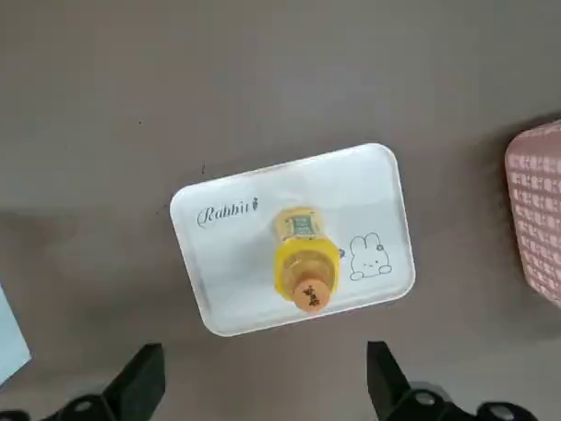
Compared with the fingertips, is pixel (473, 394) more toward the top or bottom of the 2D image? bottom
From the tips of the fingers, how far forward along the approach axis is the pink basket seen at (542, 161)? 0.242m
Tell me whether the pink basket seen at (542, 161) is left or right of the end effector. right
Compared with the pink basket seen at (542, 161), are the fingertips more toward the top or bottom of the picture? bottom
